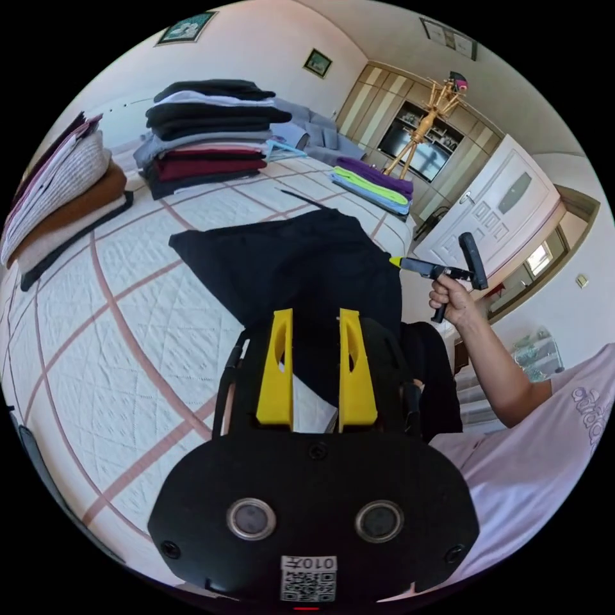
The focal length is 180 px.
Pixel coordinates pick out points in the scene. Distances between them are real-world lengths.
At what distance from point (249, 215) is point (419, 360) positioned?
0.564 m

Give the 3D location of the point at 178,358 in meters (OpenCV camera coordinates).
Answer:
(-0.173, 0.059, 0.196)

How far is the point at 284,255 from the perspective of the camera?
1.091ft

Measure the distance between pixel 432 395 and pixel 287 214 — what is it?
2.008 ft

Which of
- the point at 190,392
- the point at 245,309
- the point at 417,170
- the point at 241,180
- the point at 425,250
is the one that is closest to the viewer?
the point at 190,392

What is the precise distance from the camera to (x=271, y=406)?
66 mm

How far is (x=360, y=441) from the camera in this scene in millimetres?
49

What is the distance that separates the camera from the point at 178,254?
0.276 meters

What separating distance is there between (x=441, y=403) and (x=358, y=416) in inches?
17.73

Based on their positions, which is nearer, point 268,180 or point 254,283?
point 254,283

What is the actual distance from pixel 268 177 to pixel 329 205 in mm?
289

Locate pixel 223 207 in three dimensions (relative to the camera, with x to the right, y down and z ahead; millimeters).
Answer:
(-231, -286, 401)

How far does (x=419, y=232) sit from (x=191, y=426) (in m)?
4.130

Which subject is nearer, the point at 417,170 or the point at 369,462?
the point at 369,462

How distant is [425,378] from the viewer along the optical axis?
37.4 centimetres

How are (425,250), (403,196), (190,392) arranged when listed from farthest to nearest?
1. (425,250)
2. (403,196)
3. (190,392)

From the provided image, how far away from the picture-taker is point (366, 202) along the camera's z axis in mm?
791

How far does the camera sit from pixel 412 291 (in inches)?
75.93

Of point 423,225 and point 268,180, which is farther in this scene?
point 423,225

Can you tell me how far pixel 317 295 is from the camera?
1.042 ft

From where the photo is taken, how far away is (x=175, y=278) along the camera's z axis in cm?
25.2

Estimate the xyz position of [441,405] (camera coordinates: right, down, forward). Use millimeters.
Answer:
(322, 223, 335)

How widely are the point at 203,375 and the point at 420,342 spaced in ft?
1.599
